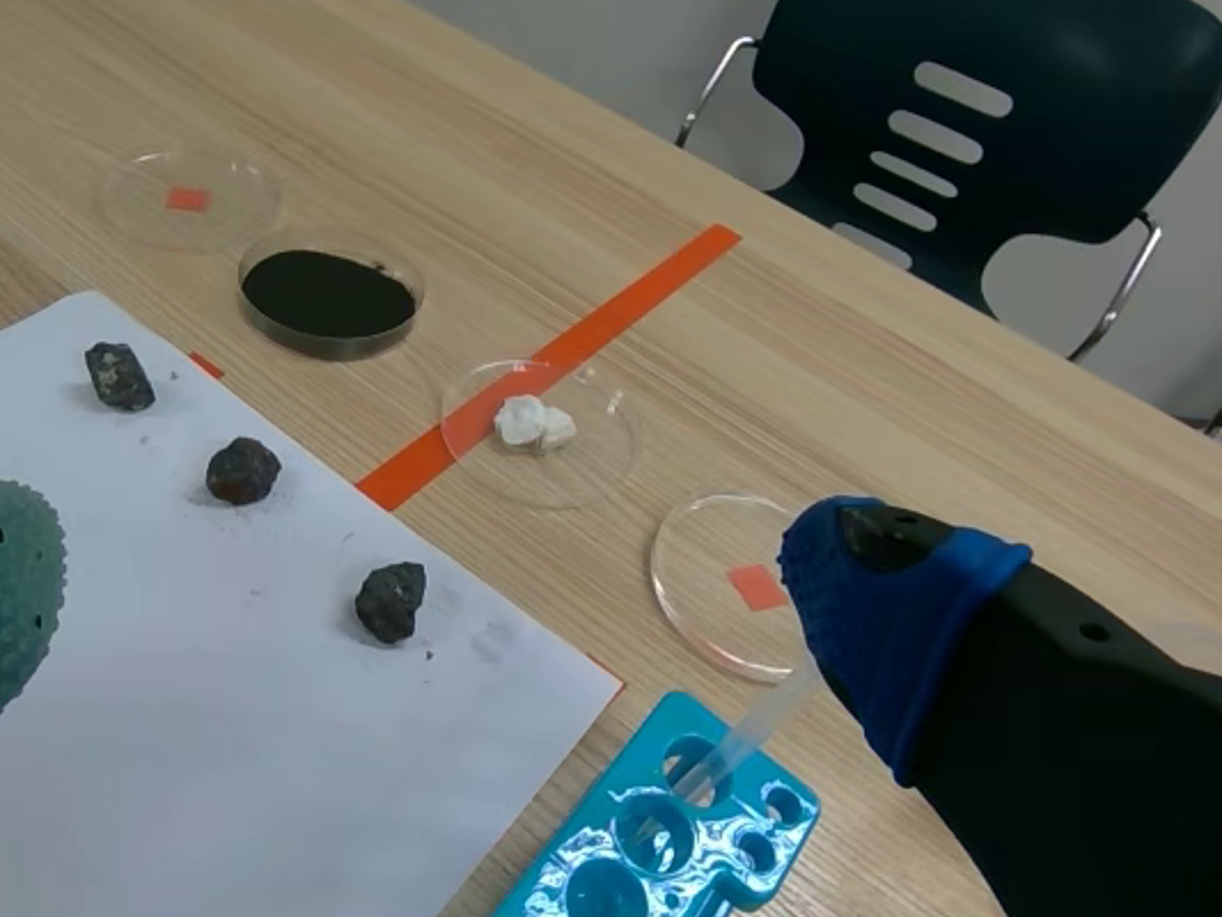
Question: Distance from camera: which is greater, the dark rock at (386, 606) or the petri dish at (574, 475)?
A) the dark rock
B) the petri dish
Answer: B

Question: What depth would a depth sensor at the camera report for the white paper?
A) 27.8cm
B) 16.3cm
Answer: A

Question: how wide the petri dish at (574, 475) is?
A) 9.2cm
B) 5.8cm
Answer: A

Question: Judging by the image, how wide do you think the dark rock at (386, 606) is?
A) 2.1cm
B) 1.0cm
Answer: A

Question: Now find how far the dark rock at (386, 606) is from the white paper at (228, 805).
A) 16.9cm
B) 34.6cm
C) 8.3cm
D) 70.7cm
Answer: C

